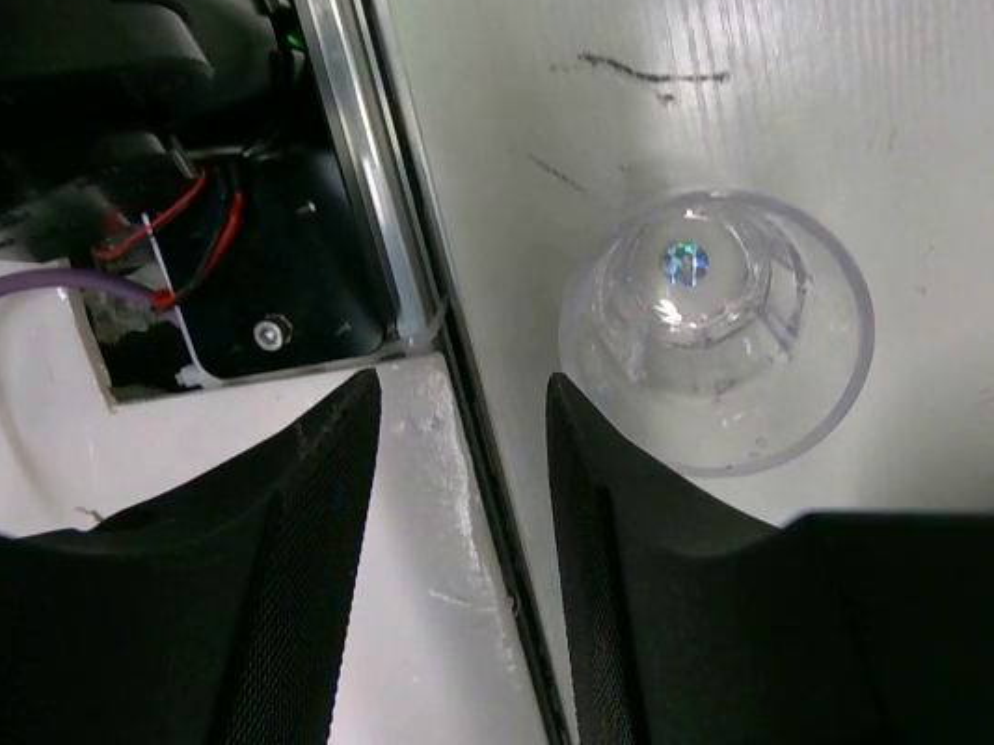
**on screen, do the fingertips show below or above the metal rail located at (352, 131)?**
below

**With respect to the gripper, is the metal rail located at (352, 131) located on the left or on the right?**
left

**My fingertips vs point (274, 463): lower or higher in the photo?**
higher

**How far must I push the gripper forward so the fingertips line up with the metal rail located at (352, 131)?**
0.095 metres

